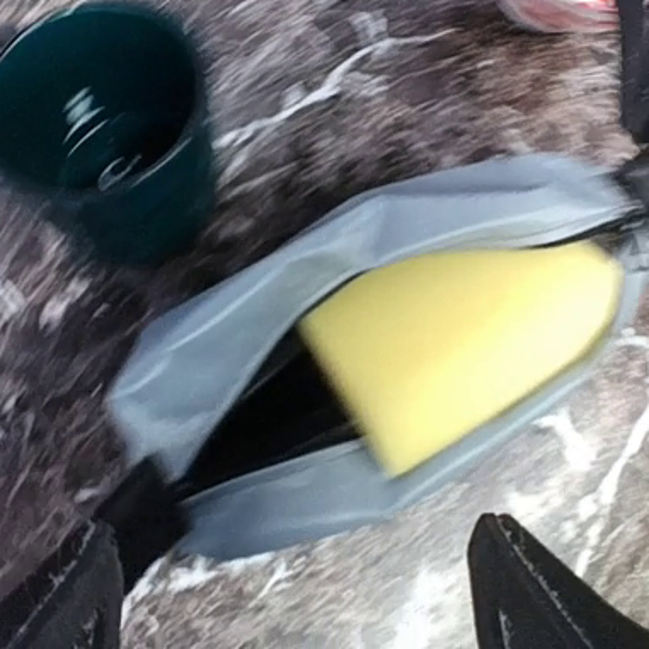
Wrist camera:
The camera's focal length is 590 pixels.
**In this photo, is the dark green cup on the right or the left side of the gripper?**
left

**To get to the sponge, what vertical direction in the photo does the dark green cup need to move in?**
down

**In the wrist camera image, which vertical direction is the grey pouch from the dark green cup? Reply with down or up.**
down

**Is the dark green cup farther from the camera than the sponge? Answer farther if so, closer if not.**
farther

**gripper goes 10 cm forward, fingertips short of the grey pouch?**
No

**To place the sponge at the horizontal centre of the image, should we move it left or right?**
left

